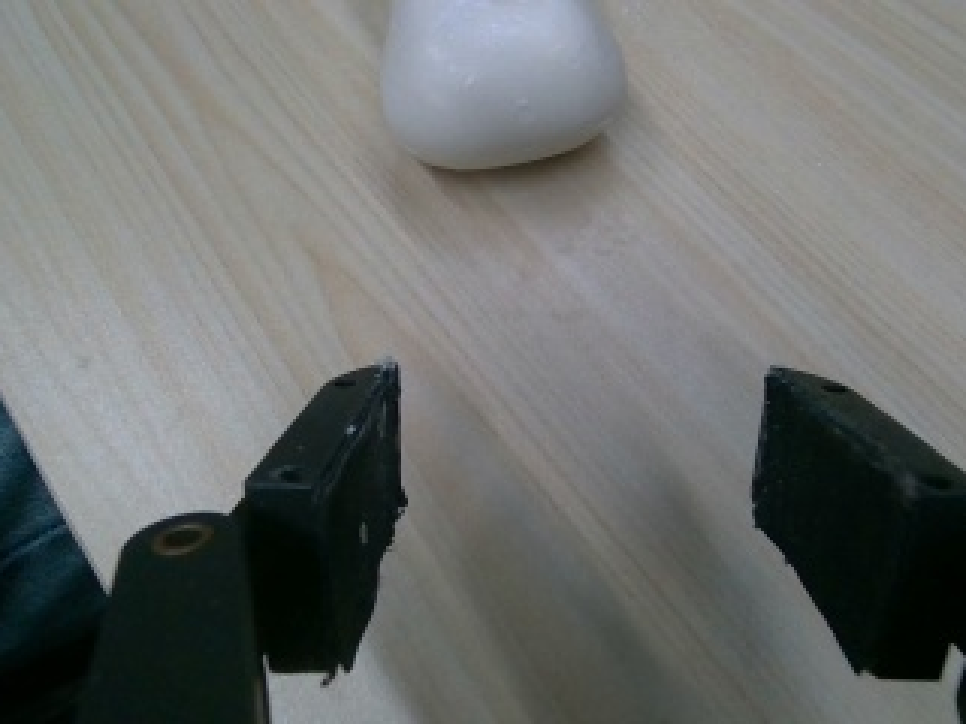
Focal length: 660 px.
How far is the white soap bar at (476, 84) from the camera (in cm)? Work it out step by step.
Real size ≈ 4.9 cm
Edges: (384, 84), (623, 84)
Size in pixels = 623 - 384 = 239 px
Depth = focal length * real size / size in pixels = 660 * 4.9 / 239 = 13.5 cm
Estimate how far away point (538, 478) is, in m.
0.131
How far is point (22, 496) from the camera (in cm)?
20.8
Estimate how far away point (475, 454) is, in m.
0.133
